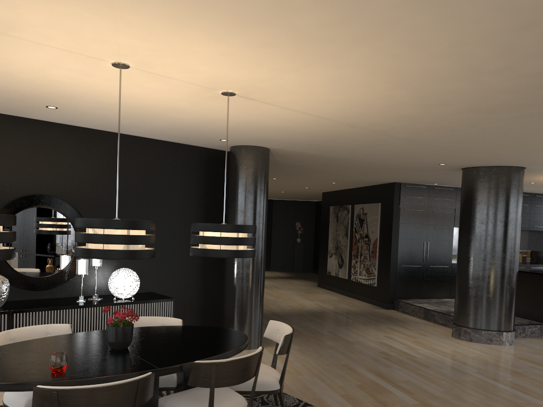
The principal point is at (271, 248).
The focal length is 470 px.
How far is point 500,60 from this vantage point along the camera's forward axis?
9.32 feet

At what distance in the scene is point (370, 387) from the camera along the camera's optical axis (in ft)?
16.4

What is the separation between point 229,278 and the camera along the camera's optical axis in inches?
249

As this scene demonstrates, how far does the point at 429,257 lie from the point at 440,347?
378cm

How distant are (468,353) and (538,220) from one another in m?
6.19

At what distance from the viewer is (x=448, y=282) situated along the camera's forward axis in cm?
1048

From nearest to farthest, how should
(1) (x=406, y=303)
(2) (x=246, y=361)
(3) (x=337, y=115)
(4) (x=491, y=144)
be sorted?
1. (2) (x=246, y=361)
2. (3) (x=337, y=115)
3. (4) (x=491, y=144)
4. (1) (x=406, y=303)

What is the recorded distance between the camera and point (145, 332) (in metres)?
3.83

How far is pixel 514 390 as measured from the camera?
5.10 metres

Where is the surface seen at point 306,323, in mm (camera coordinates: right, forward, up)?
(625, 8294, -1324)

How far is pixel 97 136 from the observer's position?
5509 millimetres

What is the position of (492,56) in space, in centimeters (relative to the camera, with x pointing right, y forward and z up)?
(132, 279, 114)

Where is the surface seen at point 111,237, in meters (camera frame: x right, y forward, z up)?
(-1.02, 3.00, 0.07)

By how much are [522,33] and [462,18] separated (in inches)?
15.9

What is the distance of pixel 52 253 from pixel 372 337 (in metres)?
4.75

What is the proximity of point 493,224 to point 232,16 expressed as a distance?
6.01 metres

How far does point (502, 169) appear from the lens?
7.08 metres

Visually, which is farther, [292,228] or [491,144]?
[292,228]

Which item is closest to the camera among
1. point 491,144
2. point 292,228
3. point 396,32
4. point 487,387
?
point 396,32

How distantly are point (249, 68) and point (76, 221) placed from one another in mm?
1549

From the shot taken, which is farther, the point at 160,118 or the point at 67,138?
the point at 67,138

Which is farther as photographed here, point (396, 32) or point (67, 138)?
point (67, 138)

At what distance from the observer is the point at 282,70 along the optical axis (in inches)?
125
